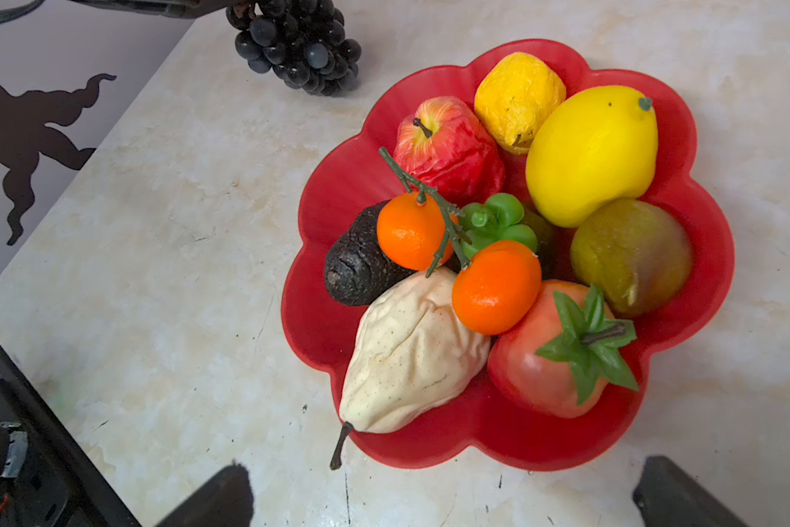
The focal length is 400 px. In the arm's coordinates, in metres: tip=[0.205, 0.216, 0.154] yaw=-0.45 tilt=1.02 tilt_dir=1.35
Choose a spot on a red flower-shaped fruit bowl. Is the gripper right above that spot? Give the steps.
Red flower-shaped fruit bowl: at (314, 314)
Going straight down, the gripper lands at: (542, 496)
Error right in the picture ≈ -0.125 m
Error up in the picture ≈ 0.092 m
Picture right, in the arm's axes = (cos(yaw), sin(yaw)) = (cos(-0.45), sin(-0.45)) = (0.900, -0.435)
Picture up, in the arm's axes = (-sin(yaw), cos(yaw)) = (0.435, 0.900)
Move = error right × picture right + error up × picture up = -0.125 × (0.900, -0.435) + 0.092 × (0.435, 0.900) = (-0.072, 0.137) m
Target = tip + move = (0.205, 0.216) + (-0.072, 0.137) = (0.133, 0.353) m
Distance to move = √((-0.072)² + 0.137²) = 0.155 m
Lined up (within 0.02 m)? 0.155 ≥ 0.02, so no
